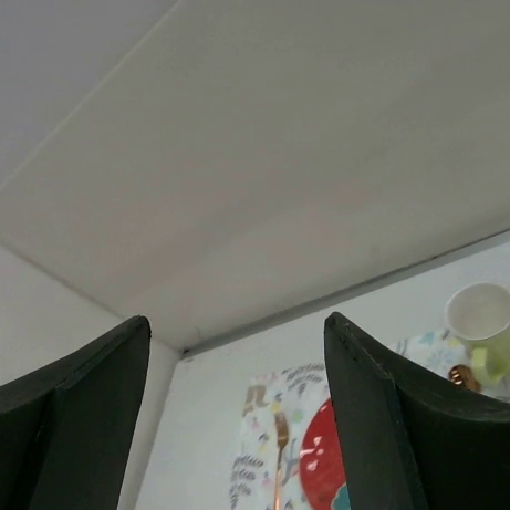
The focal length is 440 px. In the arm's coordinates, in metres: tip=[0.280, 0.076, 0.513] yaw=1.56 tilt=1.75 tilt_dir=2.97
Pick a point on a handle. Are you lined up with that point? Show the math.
Handle: at (481, 371)
Where the gripper would land if lowered vertically: right of the image
Offset right in the image ≈ 0.011 m (as if seen from straight overhead; perspective puts the point's pixel left of the landing spot)
Offset up in the image ≈ 0.215 m
Image right, in the arm's axes = (cos(yaw), sin(yaw)) = (cos(1.56), sin(1.56)) = (0.011, 1.000)
Image up, in the arm's axes = (-sin(yaw), cos(yaw)) = (-1.000, 0.011)
Move = offset right × image right + offset up × image up = 0.011 × (0.011, 1.000) + 0.215 × (-1.000, 0.011) = (-0.215, 0.013) m
New position = tip + move = (0.280, 0.076) + (-0.215, 0.013) = (0.065, 0.089) m
Distance to move = √((-0.215)² + 0.013²) = 0.215 m
Lined up (within 0.02 m)? 0.215 ≥ 0.02, so no
